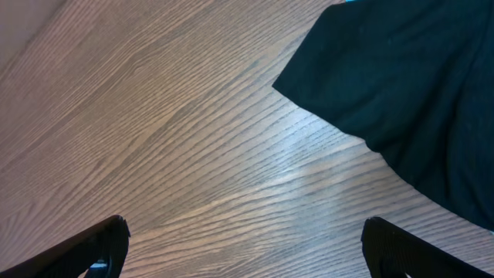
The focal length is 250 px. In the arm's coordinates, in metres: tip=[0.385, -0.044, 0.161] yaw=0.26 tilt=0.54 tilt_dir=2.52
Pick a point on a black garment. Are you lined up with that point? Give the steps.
Black garment: at (388, 72)
Where the gripper would land: (305, 170)
Error right in the image ~ 0.070 m
Error up in the image ~ 0.090 m
Image right, in the arm's axes = (cos(yaw), sin(yaw)) = (cos(0.26), sin(0.26)) = (0.966, 0.257)
Image up, in the arm's axes = (-sin(yaw), cos(yaw)) = (-0.257, 0.966)
Move = error right * image right + error up * image up = 0.070 * (0.966, 0.257) + 0.090 * (-0.257, 0.966) = (0.044, 0.105) m
Goal = tip + move = (0.385, -0.044) + (0.044, 0.105) = (0.429, 0.061) m
Length of the move = sqrt(0.044**2 + 0.105**2) = 0.114 m
Lined up (within 0.02 m)? 0.114 >= 0.02, so no
